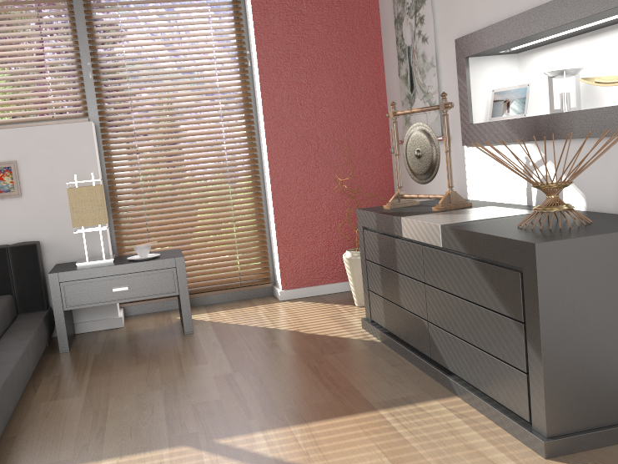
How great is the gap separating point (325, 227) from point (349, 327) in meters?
1.04

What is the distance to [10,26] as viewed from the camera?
438 cm

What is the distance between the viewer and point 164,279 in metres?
3.94

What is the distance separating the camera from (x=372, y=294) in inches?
140

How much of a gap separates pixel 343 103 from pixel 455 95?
1.07 metres

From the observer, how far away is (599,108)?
8.38 feet

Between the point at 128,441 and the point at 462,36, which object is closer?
the point at 128,441

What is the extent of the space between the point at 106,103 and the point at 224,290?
1361 mm

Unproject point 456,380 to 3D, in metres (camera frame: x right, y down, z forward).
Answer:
(0.53, 0.53, 2.64)

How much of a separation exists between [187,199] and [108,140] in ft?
1.92

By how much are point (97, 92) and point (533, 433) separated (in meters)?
3.37

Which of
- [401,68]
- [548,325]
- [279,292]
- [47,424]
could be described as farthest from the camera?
[279,292]

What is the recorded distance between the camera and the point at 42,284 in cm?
405

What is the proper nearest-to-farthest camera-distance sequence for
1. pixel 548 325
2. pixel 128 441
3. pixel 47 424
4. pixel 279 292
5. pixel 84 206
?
pixel 548 325, pixel 128 441, pixel 47 424, pixel 84 206, pixel 279 292

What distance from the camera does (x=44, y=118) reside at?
4404mm

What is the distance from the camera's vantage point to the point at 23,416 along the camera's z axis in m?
2.88

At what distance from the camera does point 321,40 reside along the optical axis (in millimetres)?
4563

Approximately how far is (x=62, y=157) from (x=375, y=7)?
209 centimetres

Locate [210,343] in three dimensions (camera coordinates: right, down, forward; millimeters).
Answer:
(-499, 565, 3736)

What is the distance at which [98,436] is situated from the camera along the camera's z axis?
8.44 feet

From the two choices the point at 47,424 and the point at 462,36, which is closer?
the point at 47,424

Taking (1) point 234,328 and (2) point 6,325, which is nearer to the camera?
(2) point 6,325

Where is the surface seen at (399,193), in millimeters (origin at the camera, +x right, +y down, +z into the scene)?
(426, -183, 3508)
